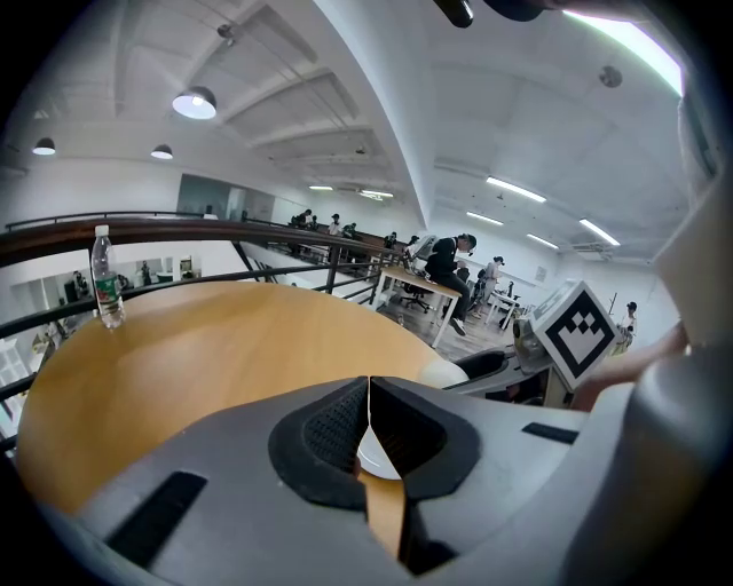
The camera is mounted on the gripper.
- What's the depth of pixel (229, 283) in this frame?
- Pixel (229, 283) sits about 0.58 m away.
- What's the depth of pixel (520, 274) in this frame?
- Pixel (520, 274) sits about 5.02 m away.
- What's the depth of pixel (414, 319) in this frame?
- Pixel (414, 319) sits about 2.80 m away.
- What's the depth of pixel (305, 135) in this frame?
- Pixel (305, 135) sits about 3.49 m away.
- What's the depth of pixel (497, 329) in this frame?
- Pixel (497, 329) sits about 3.48 m away.
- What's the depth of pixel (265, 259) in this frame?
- Pixel (265, 259) sits about 4.99 m away.
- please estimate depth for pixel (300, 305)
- Approximately 0.58 m.
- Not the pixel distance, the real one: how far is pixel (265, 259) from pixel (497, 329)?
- They're about 6.79 m apart.
